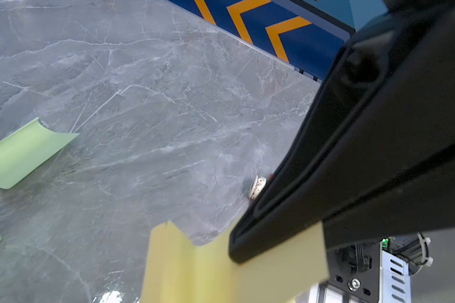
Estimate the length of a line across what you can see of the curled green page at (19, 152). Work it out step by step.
Physical span ≈ 4.4 cm
Endpoints: (8, 136), (32, 171)
Span in pixels = sqrt((32 - 8)^2 + (171 - 136)^2) = 42 px
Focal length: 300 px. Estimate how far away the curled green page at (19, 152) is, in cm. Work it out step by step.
Depth = focal length * physical span / span in pixels = 300 * 4.4 / 42 = 31.4 cm
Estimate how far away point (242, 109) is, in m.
0.437
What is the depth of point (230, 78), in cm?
46.5
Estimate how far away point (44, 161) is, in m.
0.298
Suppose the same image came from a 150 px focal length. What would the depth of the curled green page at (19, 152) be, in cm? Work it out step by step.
Depth = focal length * physical span / span in pixels = 150 * 4.4 / 42 = 15.7 cm
